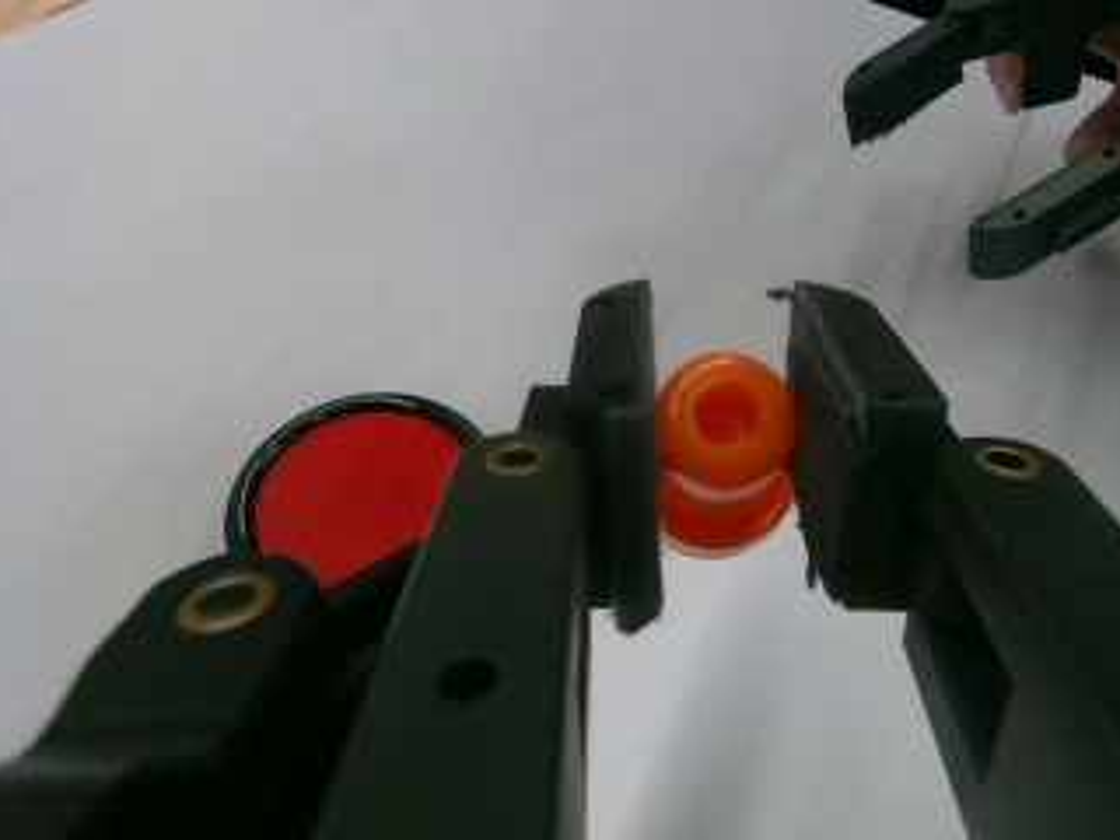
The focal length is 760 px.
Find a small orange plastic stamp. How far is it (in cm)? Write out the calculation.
Pixel: (726, 411)
Opposite edges: (728, 355), (728, 554)
Size in pixels = 554 - 355 = 199 px
Actual size ≈ 2.9 cm
Distance = focal length * actual size / size in pixels = 760 * 2.9 / 199 = 11.1 cm
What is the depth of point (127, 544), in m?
0.191
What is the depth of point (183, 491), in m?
0.202
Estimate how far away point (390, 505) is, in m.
0.195
